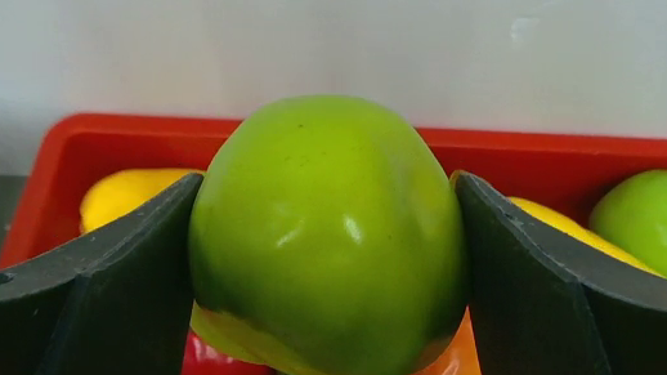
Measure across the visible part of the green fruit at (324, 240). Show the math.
Real span: about 6.5 cm
Endpoints: (188, 240), (462, 240)
Span in pixels = 462 - 188 = 274 px
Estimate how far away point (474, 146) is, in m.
0.304
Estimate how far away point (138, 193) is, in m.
0.274
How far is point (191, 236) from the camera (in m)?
0.117
